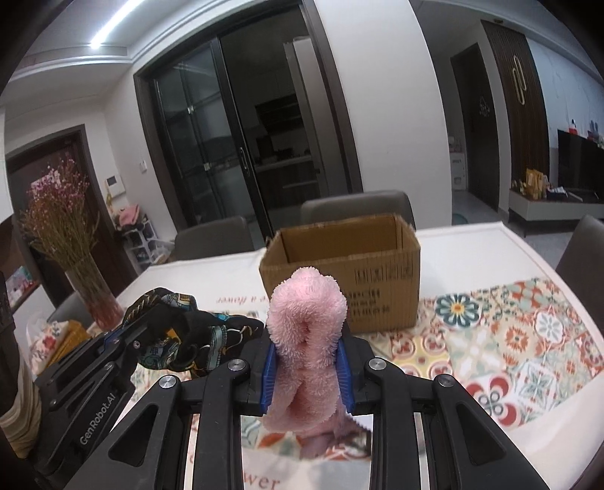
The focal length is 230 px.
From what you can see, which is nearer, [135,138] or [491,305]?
[491,305]

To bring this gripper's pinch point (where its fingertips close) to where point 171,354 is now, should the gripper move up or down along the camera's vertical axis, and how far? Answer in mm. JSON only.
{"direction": "down", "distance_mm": 29}

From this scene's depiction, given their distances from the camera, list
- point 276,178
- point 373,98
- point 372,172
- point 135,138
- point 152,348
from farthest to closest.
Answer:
point 276,178, point 135,138, point 372,172, point 373,98, point 152,348

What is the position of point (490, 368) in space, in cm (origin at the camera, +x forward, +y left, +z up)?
(23.5, -27.4, -16.1)

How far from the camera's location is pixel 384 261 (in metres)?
0.295

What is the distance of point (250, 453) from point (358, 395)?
0.925 feet

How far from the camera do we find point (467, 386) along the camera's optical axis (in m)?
0.229

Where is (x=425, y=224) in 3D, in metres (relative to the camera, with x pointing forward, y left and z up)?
(1.405, -0.801, 0.239)

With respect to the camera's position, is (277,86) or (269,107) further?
(269,107)

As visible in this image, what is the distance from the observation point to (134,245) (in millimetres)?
1748

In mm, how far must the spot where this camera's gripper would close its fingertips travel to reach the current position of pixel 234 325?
61

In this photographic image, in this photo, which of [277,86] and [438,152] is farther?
[277,86]

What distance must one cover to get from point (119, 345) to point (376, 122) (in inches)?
56.94

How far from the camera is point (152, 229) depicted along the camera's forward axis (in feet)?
6.042

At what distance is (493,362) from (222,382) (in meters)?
0.373

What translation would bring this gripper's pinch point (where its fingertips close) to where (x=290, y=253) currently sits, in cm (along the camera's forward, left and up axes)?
(34.6, 3.2, 5.0)

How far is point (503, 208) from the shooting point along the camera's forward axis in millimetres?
1945

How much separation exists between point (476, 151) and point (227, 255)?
3341 millimetres

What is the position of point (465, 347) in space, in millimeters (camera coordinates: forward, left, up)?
(284, -251, -139)

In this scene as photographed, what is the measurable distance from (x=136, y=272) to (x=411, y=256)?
95.03 inches

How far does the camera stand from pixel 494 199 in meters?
2.123

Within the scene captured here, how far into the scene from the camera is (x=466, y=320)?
1.069 feet

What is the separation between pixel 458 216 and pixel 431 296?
5.522ft

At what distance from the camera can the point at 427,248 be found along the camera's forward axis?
552 millimetres

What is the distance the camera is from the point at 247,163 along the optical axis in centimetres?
151.0

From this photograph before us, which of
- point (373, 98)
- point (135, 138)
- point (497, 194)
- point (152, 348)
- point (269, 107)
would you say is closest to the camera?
point (152, 348)

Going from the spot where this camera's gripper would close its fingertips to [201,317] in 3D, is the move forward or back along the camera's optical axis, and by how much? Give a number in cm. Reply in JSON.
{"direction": "forward", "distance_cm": 2.0}
